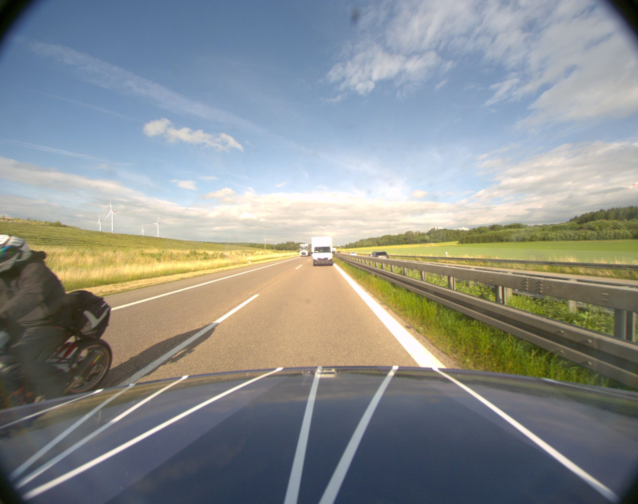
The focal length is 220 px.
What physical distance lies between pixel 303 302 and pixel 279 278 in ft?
21.6

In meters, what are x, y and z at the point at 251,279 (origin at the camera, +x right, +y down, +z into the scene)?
(-4.33, 1.55, 14.12)

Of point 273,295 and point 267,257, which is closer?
point 273,295

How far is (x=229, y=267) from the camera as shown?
87.0 ft

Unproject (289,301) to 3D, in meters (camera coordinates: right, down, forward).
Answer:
(-1.02, 1.57, 7.45)

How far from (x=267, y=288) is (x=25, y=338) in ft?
28.8

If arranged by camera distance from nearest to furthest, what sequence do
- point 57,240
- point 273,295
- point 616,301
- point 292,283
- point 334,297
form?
point 616,301, point 334,297, point 273,295, point 292,283, point 57,240

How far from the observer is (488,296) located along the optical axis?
10.7 feet

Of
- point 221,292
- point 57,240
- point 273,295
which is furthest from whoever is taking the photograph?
point 57,240

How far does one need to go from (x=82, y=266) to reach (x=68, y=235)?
126 feet

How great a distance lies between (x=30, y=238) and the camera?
3448cm

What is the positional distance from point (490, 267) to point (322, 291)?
1978 centimetres

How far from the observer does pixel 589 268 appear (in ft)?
44.6

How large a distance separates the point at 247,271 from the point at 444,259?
82.4 feet

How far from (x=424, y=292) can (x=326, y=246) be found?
64.6ft

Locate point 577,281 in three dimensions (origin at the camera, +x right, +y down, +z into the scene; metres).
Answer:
(13.30, 1.38, 11.56)

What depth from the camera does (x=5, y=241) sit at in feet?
96.6

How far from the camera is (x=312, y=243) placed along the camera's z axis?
81.6 ft

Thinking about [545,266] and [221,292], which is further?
[545,266]

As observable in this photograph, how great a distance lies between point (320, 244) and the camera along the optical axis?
23717mm

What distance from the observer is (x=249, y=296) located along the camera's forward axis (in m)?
8.65

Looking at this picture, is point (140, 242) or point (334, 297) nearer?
point (334, 297)

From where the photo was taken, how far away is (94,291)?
37.0ft
